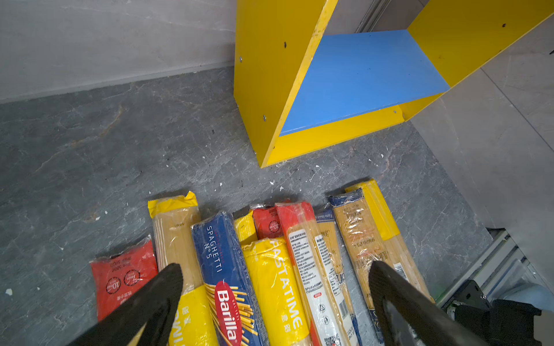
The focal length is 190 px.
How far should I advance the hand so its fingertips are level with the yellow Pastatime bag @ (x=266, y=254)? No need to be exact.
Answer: Around 17 cm.
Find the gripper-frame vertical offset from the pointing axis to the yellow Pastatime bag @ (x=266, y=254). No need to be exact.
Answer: 19 cm down.
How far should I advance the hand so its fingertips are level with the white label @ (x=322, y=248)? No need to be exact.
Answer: Around 19 cm.
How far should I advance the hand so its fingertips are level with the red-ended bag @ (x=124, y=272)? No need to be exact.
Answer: Around 14 cm.
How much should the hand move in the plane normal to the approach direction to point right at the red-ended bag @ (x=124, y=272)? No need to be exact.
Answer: 23 cm left, then 19 cm down.
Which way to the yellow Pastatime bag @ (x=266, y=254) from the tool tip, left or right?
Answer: Left.
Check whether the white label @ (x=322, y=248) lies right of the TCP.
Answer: Yes.
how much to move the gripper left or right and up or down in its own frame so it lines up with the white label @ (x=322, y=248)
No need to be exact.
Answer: 9 cm right, then 20 cm down.
